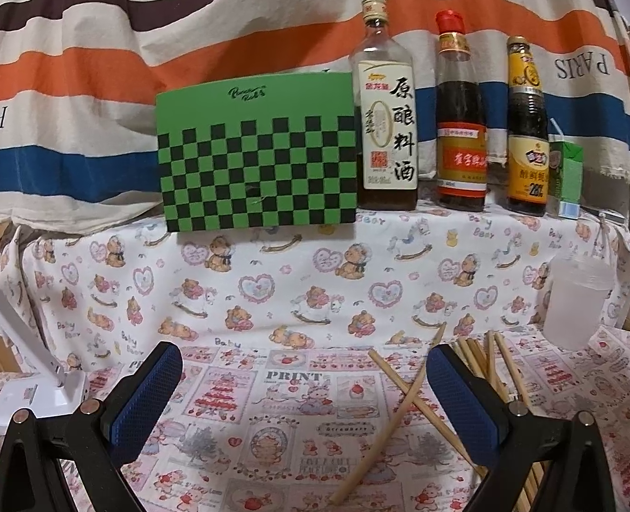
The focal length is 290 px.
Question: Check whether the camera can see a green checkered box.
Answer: Yes

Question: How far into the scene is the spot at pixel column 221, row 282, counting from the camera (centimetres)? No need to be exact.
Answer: 29

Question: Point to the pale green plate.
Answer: Not in view

